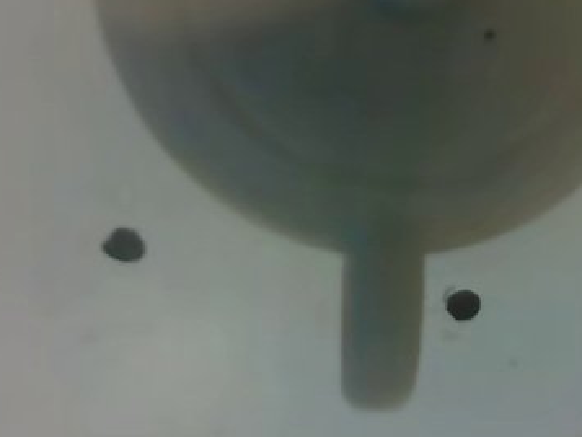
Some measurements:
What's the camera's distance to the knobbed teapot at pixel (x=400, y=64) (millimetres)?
192 millimetres.
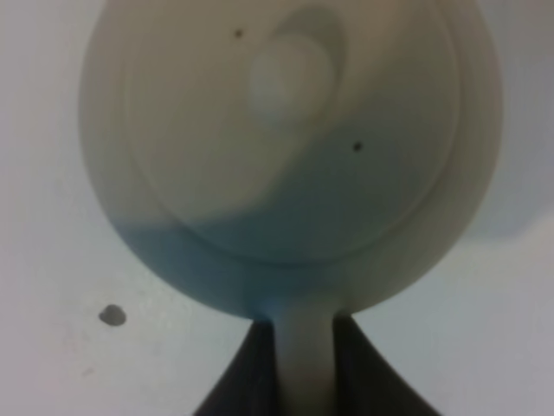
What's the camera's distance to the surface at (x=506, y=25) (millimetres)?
156 millimetres.
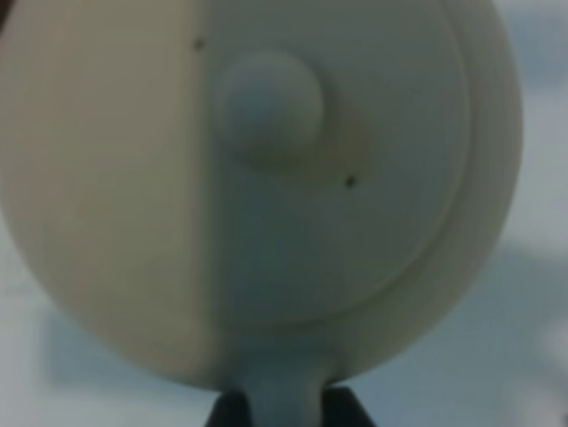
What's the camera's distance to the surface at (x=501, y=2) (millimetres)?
272 millimetres.
